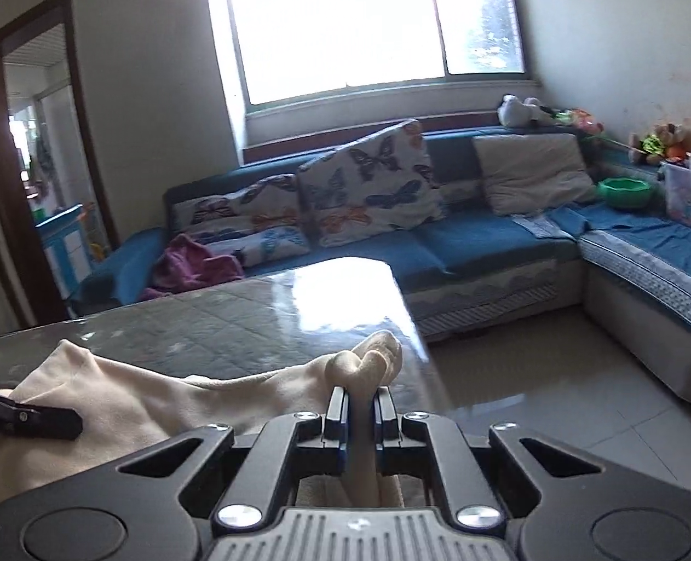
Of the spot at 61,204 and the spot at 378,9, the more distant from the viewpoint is the spot at 61,204.
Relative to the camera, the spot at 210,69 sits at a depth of 1.75 meters.
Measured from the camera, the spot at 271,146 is 2.10 meters away.
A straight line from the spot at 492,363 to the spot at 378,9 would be 2.36 meters long.
